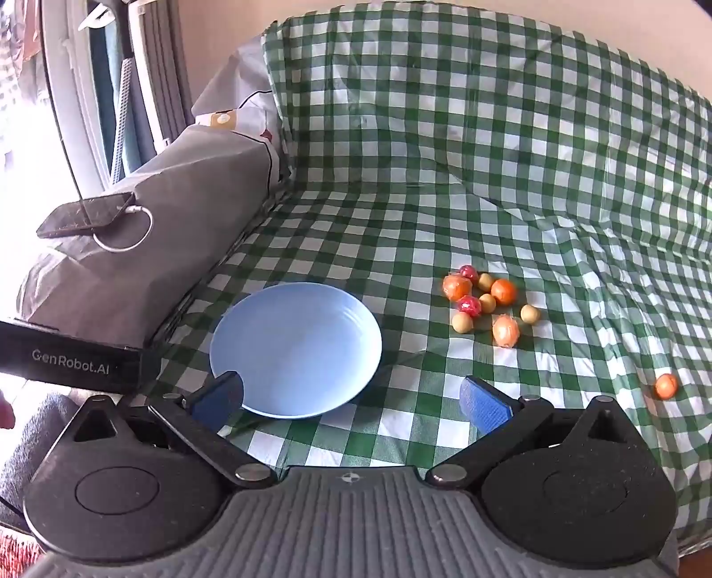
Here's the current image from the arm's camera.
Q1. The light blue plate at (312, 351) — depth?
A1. about 38.0 cm

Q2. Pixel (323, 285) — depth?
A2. about 43.2 cm

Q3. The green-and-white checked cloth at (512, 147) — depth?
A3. about 56.8 cm

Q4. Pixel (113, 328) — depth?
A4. about 29.4 cm

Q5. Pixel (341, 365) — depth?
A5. about 36.3 cm

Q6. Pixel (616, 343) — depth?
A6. about 36.1 cm

